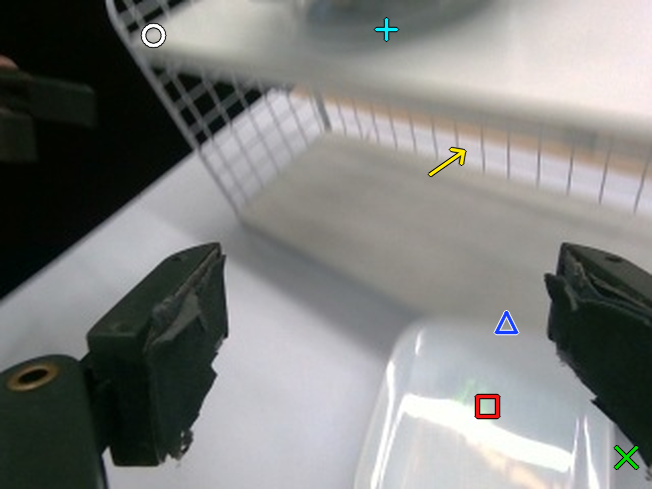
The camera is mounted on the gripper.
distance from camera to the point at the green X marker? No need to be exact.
approx. 9 in

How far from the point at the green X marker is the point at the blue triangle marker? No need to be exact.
approx. 4 in

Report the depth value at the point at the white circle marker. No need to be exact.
approx. 13 in

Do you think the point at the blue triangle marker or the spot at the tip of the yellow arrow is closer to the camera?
the point at the blue triangle marker

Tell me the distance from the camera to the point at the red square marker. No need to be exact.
approx. 9 in

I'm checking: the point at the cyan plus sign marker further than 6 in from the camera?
yes

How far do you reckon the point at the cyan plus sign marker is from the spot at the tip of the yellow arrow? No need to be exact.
approx. 9 in

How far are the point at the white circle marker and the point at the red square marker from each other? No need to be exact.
approx. 13 in

